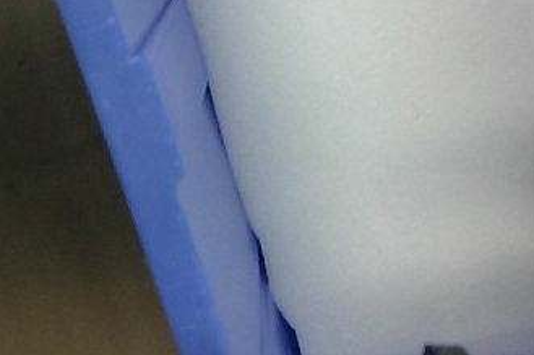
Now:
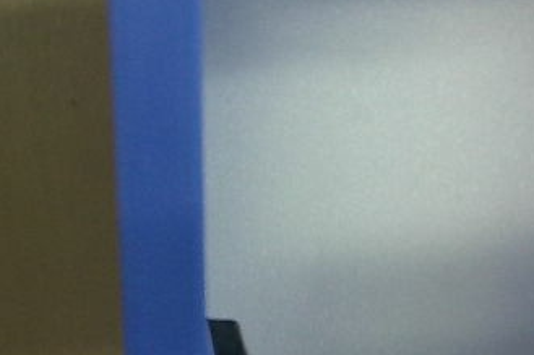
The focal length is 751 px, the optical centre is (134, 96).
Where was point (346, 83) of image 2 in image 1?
out of view
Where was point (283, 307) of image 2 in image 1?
out of view
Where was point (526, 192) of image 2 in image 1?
out of view
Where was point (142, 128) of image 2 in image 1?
moved
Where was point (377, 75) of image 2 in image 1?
out of view
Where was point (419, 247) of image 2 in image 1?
out of view
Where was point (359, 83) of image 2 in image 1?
out of view
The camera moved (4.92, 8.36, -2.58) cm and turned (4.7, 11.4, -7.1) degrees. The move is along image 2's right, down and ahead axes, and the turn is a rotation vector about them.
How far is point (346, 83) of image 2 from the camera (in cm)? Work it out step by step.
In image 1: out of view, so can't triangulate
Depth ≈ 23.3 cm
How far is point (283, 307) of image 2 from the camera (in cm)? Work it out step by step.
In image 1: out of view, so can't triangulate
Depth ≈ 24.5 cm
